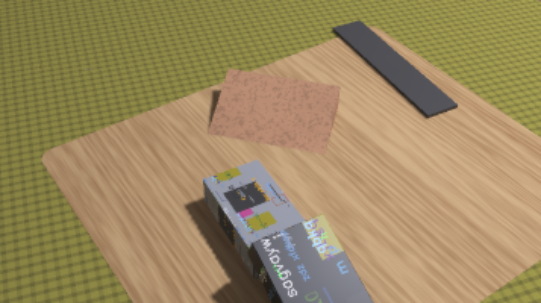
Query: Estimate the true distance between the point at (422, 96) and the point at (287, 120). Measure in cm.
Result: 12.2 centimetres
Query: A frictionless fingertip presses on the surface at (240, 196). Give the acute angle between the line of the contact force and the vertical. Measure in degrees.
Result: 0 degrees
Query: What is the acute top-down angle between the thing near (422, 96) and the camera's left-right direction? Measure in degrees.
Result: 62 degrees
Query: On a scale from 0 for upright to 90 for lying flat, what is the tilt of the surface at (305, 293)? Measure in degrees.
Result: 70 degrees
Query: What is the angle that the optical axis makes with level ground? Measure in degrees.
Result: 42 degrees
